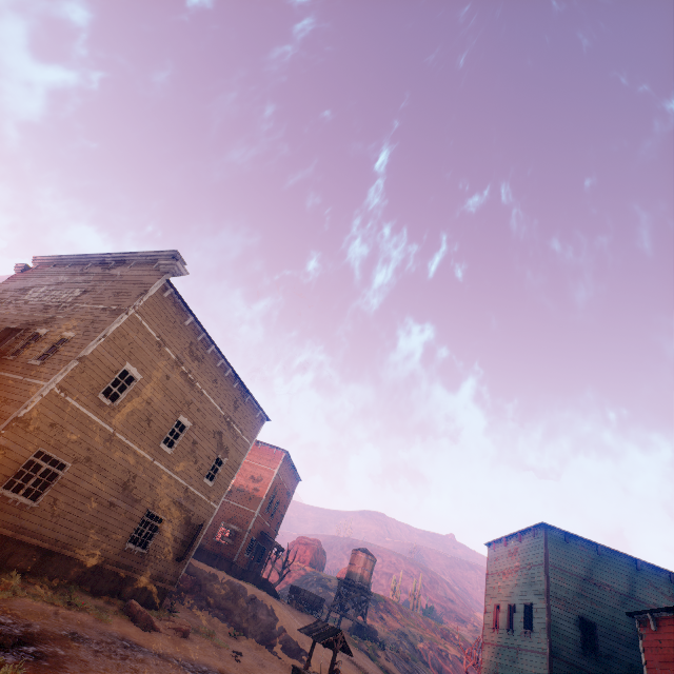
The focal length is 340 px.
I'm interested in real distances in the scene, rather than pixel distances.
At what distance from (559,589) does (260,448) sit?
26278 millimetres

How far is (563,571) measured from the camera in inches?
746

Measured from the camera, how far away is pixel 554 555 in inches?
765

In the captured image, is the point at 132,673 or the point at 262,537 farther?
the point at 262,537

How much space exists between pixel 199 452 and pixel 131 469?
3.86 m

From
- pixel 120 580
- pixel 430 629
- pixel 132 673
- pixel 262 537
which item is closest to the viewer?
pixel 132 673

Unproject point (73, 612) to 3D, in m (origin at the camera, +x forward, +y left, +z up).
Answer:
(10.23, 8.01, -8.36)

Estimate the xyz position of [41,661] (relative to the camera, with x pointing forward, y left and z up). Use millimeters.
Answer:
(6539, 5732, -6304)

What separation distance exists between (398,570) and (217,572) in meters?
63.5

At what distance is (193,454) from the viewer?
17797mm

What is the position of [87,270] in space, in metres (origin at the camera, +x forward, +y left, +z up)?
(18.67, 13.80, 3.71)

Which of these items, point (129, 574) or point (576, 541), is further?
point (576, 541)

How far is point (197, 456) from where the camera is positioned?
18.1 meters

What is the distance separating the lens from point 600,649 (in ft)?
55.6

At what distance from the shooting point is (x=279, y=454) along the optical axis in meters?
34.5

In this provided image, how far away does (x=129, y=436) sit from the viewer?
47.6 ft

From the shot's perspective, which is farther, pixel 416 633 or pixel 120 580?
pixel 416 633

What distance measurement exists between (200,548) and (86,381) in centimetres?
2354

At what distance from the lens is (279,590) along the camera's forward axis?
44.8m

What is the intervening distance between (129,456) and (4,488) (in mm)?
4050

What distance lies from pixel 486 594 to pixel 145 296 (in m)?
29.7

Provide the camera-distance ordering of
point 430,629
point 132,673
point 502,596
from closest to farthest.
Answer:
1. point 132,673
2. point 502,596
3. point 430,629

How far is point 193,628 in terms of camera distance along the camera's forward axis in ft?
53.5
